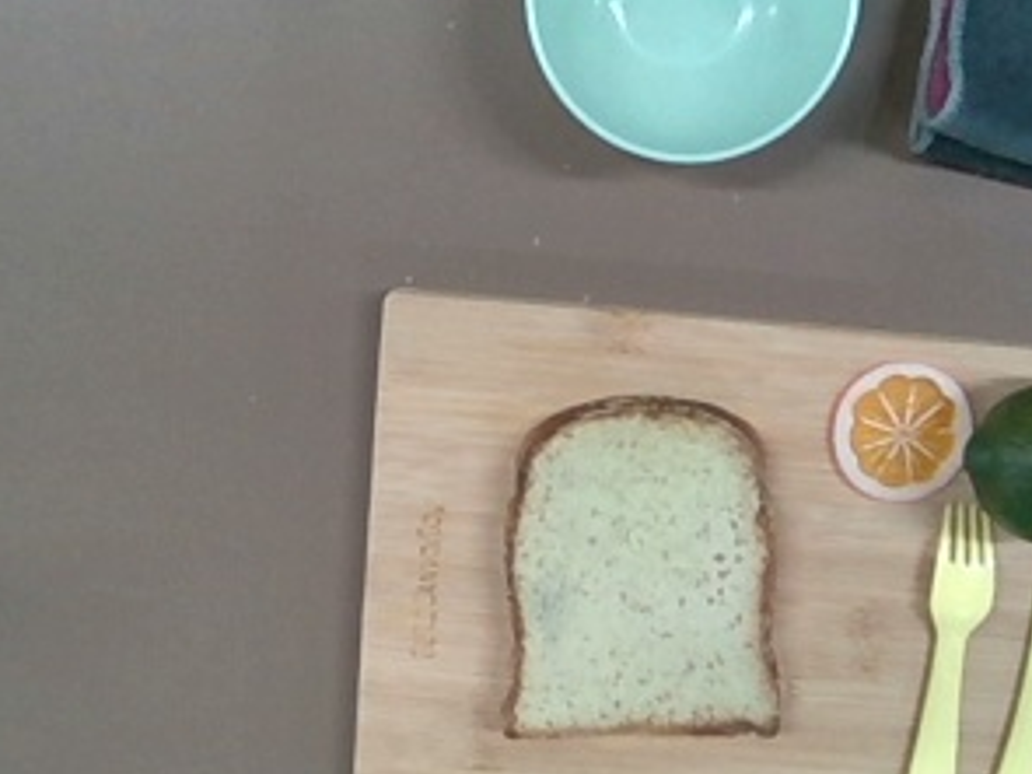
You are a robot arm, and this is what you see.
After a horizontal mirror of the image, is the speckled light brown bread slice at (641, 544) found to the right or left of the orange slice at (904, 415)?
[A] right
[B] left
A
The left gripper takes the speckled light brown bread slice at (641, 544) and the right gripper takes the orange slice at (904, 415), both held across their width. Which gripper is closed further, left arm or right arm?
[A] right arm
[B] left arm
A
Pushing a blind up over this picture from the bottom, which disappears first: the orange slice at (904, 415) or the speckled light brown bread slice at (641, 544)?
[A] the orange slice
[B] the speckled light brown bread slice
B
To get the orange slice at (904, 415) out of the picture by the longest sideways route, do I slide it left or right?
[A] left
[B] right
A
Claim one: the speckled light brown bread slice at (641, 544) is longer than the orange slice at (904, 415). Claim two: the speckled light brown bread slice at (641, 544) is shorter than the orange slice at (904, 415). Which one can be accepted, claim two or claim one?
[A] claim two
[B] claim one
B
